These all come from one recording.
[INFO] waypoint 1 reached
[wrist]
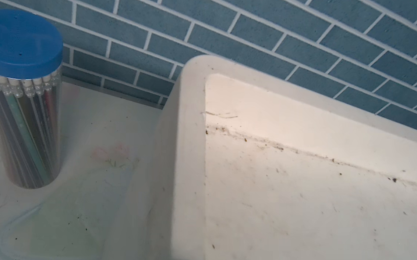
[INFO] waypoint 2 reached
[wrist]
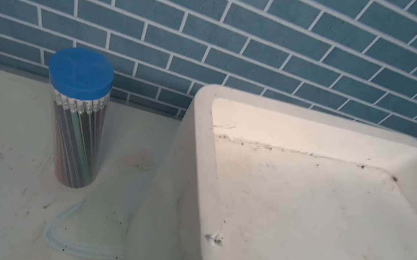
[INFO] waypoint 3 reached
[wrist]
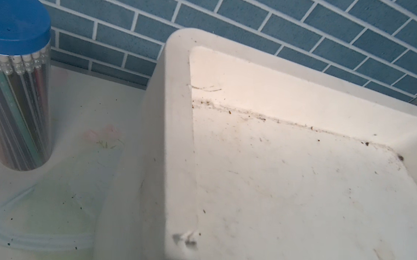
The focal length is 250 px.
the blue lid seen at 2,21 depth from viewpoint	17.8 cm
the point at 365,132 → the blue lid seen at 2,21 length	30.6 cm
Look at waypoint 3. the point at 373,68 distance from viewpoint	57.6 cm
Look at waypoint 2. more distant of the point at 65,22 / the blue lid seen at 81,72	The point at 65,22
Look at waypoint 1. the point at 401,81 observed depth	53.4 cm
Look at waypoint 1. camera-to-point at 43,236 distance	28.1 cm
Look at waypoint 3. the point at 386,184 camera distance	20.6 cm
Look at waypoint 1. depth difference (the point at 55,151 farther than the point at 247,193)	14.3 cm
